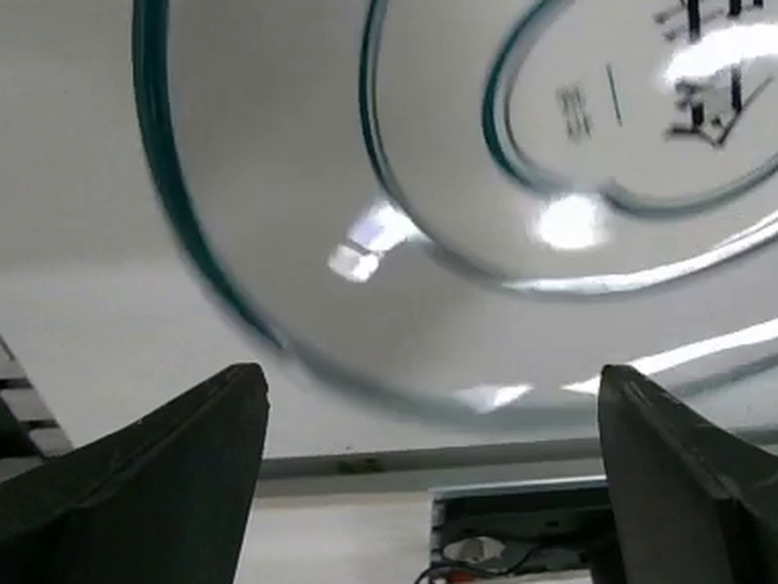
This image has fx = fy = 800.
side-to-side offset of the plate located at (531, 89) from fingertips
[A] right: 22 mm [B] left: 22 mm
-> [A] right: 22 mm
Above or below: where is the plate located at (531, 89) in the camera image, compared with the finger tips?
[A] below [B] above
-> [B] above
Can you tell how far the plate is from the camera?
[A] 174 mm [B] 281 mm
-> [A] 174 mm
